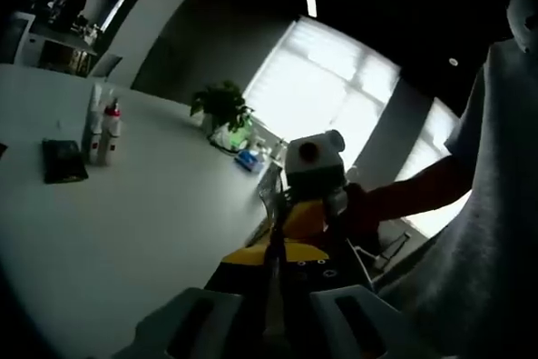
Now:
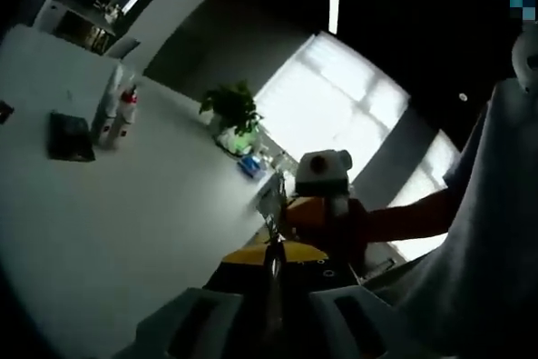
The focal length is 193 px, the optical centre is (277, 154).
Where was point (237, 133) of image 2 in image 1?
[230, 129]
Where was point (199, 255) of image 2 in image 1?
[201, 256]
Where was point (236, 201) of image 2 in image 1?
[236, 197]
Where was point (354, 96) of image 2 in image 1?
[344, 76]
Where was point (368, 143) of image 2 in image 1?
[365, 120]
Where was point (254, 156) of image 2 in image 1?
[251, 150]
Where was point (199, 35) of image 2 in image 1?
[180, 40]
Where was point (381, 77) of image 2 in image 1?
[369, 53]
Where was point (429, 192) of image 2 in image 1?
[433, 161]
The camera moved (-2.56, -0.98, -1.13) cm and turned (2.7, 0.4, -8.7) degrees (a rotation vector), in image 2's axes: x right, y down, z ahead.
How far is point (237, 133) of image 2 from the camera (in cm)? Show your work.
In image 1: (230, 129)
Lens distortion: small
With the camera's turn undone = (230, 129) rotated by (-2.7, -0.4, 8.7) degrees = (232, 131)
Disparity in x = 232 − 237 = -5 px, too small to triangulate
Depth ≈ 129.4 cm
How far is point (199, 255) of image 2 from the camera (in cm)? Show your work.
In image 1: (201, 256)
Lens distortion: too large to triangulate
Depth ≈ 31.3 cm
